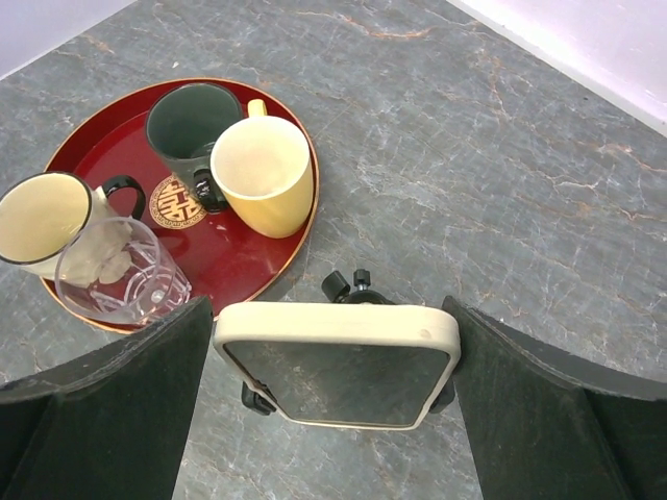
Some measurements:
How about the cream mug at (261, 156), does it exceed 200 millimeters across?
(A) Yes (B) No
B
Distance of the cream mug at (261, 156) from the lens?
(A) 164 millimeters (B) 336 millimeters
B
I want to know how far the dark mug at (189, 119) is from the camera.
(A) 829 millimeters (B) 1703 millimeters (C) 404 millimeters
C
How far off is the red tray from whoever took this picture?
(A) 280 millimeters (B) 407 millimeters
B
